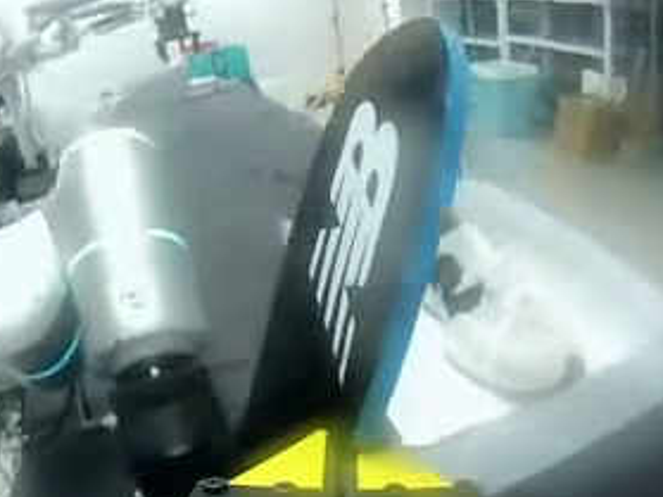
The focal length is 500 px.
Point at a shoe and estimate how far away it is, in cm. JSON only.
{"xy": [502, 338], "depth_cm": 44.8}
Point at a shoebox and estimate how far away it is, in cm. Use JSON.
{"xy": [588, 127], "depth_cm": 277.6}
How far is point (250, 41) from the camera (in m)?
4.142
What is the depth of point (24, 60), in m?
1.157
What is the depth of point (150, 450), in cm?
27.6
